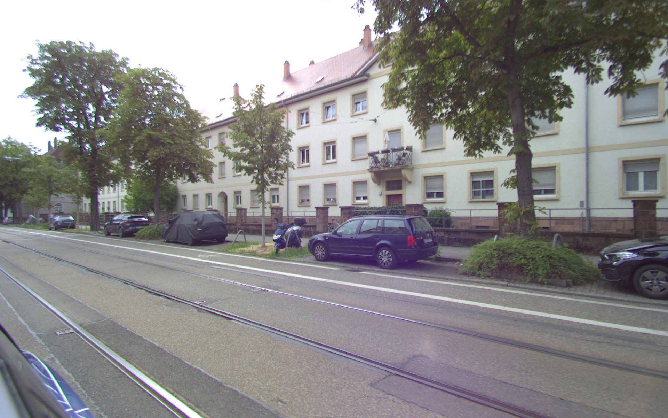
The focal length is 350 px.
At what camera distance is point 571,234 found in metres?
10.8

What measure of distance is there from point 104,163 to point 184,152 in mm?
14290

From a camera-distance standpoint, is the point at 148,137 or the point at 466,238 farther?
the point at 148,137

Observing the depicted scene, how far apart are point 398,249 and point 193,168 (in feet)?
55.9

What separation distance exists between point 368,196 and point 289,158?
961cm

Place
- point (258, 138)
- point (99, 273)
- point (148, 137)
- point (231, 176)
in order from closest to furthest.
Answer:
point (99, 273) < point (258, 138) < point (148, 137) < point (231, 176)

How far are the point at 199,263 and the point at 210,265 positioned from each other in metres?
0.44

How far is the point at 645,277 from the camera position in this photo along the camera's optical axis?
620cm

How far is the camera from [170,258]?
12287mm

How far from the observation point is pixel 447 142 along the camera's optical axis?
1964 cm

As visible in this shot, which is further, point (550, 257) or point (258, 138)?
point (258, 138)

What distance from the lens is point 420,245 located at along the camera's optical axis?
9.44 metres

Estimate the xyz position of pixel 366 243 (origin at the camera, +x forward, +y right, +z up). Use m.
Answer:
(10.10, 1.09, -1.00)

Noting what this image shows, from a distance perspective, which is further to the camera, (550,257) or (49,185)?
(49,185)

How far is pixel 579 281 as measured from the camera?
23.7ft

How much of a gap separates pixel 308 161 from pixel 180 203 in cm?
2094

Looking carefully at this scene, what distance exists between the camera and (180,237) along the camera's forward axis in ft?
58.8

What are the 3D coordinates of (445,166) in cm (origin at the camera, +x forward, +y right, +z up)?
(1970, 663, 226)

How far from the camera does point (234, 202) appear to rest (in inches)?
1327

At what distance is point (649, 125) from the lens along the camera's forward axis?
46.4 ft

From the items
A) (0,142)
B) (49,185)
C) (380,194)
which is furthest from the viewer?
(0,142)

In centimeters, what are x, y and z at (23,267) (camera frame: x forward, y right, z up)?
(1022, -898, -171)

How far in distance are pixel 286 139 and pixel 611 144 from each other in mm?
14025
